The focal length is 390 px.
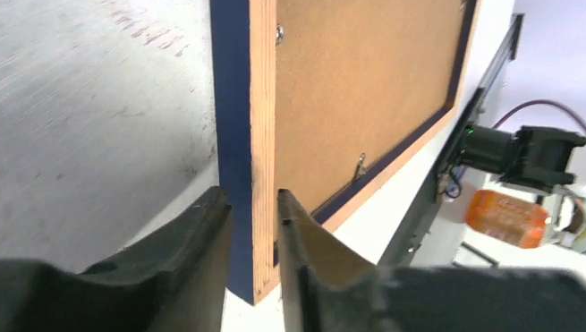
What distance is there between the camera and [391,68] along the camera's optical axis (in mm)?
280

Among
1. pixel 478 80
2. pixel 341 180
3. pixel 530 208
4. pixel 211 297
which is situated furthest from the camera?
pixel 530 208

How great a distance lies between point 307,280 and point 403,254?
480 millimetres

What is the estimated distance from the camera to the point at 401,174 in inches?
15.63

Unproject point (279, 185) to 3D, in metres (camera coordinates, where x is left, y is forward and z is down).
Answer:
(0.007, 0.194, 0.010)

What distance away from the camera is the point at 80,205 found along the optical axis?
117 mm

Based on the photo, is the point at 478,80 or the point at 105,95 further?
the point at 478,80

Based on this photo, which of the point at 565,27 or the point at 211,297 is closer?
the point at 211,297

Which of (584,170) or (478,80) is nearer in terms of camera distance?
(584,170)

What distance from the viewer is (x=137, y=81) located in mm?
120

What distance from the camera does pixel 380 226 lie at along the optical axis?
393 millimetres

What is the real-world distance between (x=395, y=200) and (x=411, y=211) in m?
0.086

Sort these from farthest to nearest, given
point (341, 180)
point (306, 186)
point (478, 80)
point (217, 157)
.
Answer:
point (478, 80) → point (341, 180) → point (306, 186) → point (217, 157)

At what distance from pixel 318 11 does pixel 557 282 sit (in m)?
0.170

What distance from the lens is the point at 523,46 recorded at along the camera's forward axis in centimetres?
73.9

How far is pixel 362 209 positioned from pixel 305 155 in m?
0.140

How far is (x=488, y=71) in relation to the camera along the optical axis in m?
0.632

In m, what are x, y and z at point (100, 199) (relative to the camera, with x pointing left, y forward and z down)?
(0.063, 0.122, 0.011)

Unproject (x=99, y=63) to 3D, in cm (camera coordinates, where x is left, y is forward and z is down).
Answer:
(5.7, 10.8, -3.0)

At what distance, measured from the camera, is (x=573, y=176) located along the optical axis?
18.44 inches

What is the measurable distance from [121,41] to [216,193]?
0.187 feet

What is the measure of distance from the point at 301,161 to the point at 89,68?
122 millimetres

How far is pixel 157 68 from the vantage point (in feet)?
0.409
